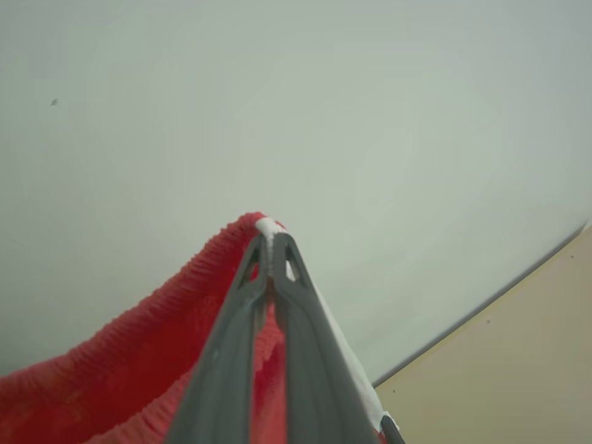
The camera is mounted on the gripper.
Measured point to point, pixel column 309, row 188 and the pale wall seen at column 179, row 124 are 217 mm apart.
Measured point to point, pixel column 110, row 31 and pixel column 105, row 159 are 136 mm apart.
Measured point to point, pixel column 405, row 140 and pixel column 407, row 98 are 66 mm apart.
Measured point to point, pixel column 298, row 73 and pixel column 378, row 84 are 135 mm apart.
Out of the pale wall seen at column 179, row 124 and pixel column 309, row 188, closest to the camera is the pale wall seen at column 179, row 124.
Of pixel column 407, row 98 and pixel column 110, row 31, the more remote from the camera is pixel column 407, row 98.
